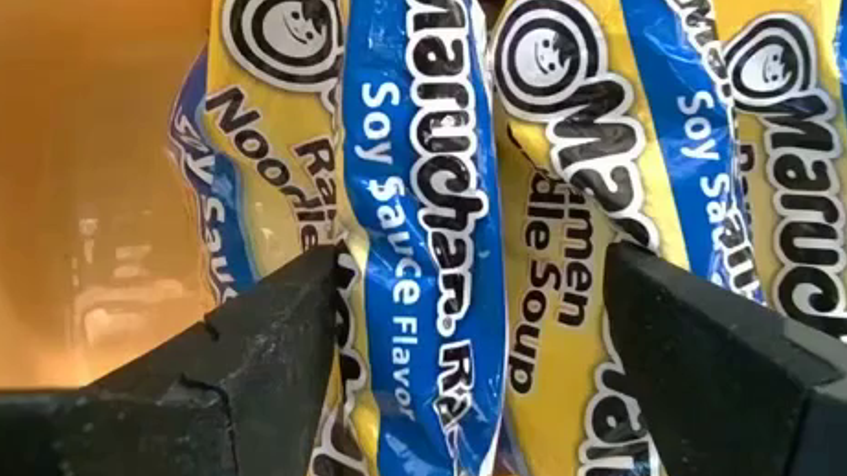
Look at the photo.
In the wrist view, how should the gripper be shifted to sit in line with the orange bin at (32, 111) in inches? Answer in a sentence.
Go 4.7 inches left and 0.5 inches up.
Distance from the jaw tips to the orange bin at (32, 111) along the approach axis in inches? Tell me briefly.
Roughly 2.4 inches.
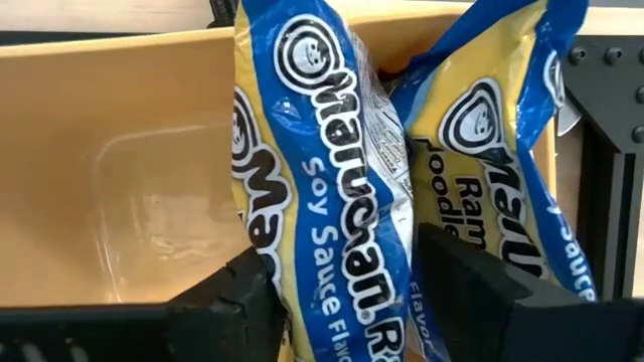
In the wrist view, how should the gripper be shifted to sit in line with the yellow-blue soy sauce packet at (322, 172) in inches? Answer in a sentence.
Go 0.5 inches left and 1.3 inches up.
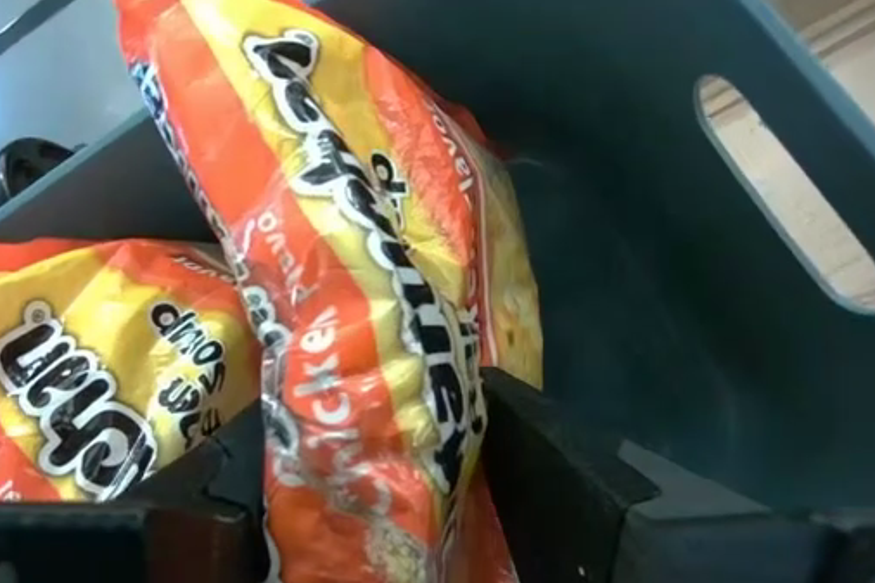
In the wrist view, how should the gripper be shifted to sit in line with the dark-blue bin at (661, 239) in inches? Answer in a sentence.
Go 2.8 inches right and 0.7 inches up.
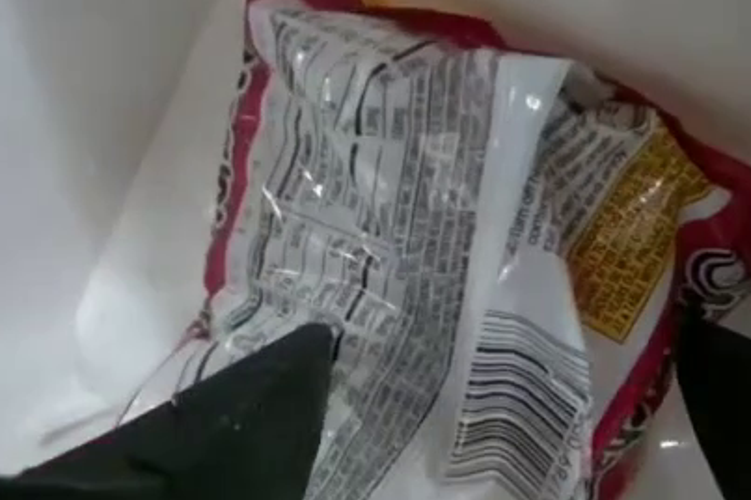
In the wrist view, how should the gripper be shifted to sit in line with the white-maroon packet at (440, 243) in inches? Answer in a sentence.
Go 0.5 inches left and 0.9 inches up.
